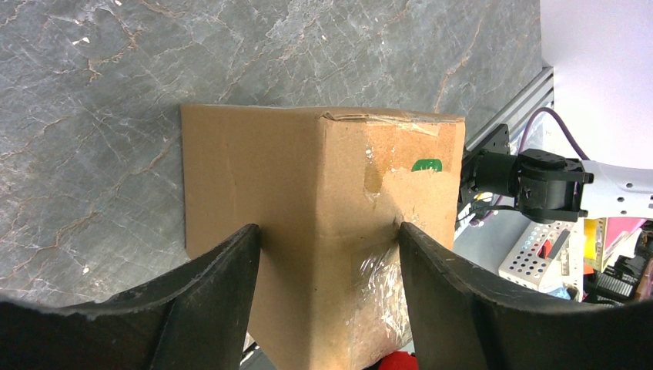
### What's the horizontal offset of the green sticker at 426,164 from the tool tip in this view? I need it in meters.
Right: 0.044 m.

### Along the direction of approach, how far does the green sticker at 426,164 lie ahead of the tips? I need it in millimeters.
22 mm.

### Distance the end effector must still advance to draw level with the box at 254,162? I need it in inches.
0.9 in.

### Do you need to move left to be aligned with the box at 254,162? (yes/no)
Yes.

